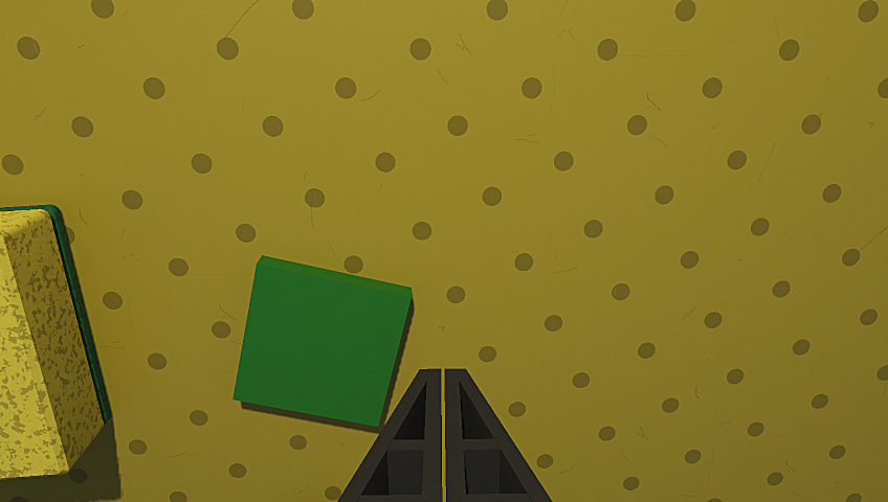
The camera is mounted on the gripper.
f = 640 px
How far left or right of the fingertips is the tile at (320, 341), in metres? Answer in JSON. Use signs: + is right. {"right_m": -0.046}
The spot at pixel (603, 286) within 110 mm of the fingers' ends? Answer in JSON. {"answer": false}
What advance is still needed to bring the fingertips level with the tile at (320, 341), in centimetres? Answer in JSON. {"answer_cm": 10.2}
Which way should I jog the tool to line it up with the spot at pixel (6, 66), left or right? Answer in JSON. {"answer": "left"}
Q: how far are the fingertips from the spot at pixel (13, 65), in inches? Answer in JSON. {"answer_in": 7.6}
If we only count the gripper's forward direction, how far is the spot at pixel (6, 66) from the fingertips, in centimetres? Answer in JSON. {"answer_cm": 10.7}
